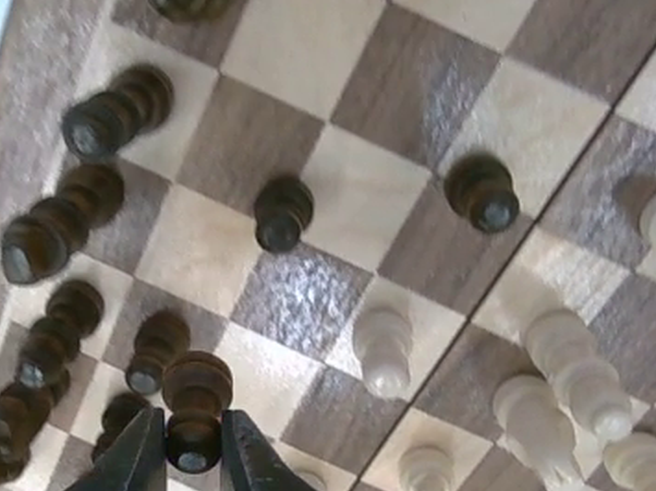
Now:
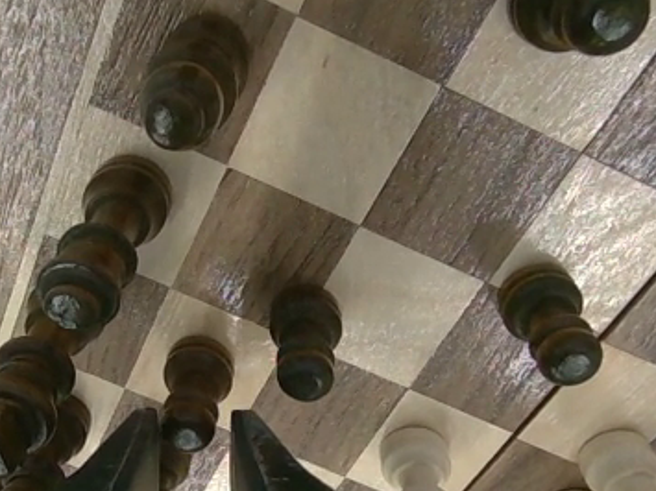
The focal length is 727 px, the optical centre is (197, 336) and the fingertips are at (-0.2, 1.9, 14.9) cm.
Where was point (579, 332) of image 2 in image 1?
[501, 189]
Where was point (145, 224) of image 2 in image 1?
[152, 109]
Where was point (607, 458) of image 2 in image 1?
[546, 334]
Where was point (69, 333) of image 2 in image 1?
[87, 202]
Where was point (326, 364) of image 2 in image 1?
[295, 223]
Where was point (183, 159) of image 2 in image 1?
[185, 67]
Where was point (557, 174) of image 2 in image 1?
[484, 74]
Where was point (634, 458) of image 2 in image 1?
[569, 332]
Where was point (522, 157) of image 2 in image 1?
[455, 61]
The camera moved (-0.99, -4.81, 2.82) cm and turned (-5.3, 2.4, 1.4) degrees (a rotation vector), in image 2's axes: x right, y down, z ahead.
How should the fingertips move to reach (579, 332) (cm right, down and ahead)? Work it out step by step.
Match in image 1: (501, 189)
Lens distortion: small
Corrected for the turn = (501, 189) rotated by (5.3, -2.4, -1.4) degrees = (468, 113)
Shift in y = 113 - 332 = -219 px
Pixels from centre = 113 - 336 = -223 px
Depth = (focal length · move down - pixels from centre · move ahead) / shift = (727 · (-4.81) - (-223) · 2.82) / (-219) = (-3496.87 - (-628.86)) / (-219) = -2868.01 / (-219) = 13.1 cm
Right of the camera = (x - centre x) · depth / focal length = (579 - 197) · 13.1 / 727 = 6.9 cm
Down from the camera = (y - centre y) · depth / focal length = (332 - 336) · 13.1 / 727 = -0.1 cm
Offset = (right, down, depth) - fingertips = (6.9, -0.1, 13.1) - (-0.2, 1.9, 14.9) = (7.1, -2.0, -1.8) cm
Would closing now pinch that exact spot? no
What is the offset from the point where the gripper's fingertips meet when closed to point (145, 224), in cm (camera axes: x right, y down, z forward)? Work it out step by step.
Match in image 1: (152, 109)
Lens distortion: small
Corrected for the turn = (152, 109) rotated by (5.3, -2.4, -1.4) degrees = (113, 33)
Shift in y = 33 - 224 = -191 px
Pixels from centre = 33 - 336 = -303 px
Depth = (focal length · move down - pixels from centre · move ahead) / shift = (727 · (-4.81) - (-303) · 2.82) / (-191) = (-3496.87 - (-854.46)) / (-191) = -2642.41 / (-191) = 13.8 cm
Right of the camera = (x - centre x) · depth / focal length = (145 - 197) · 13.8 / 727 = -1.0 cm
Down from the camera = (y - centre y) · depth / focal length = (224 - 336) · 13.8 / 727 = -2.1 cm
Offset = (right, down, depth) - fingertips = (-1.0, -2.1, 13.8) - (-0.2, 1.9, 14.9) = (-0.8, -4.0, -1.1) cm
Would closing now pinch that exact spot? no
